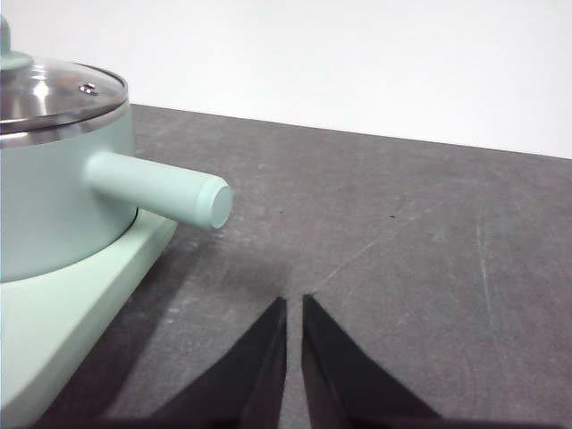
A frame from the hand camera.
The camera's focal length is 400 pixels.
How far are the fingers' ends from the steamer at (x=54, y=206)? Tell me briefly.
Close to 17.5 centimeters.

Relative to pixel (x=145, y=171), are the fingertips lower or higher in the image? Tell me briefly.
In the image, the fingertips appear lower than pixel (x=145, y=171).

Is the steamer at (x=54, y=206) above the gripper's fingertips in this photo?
Yes.

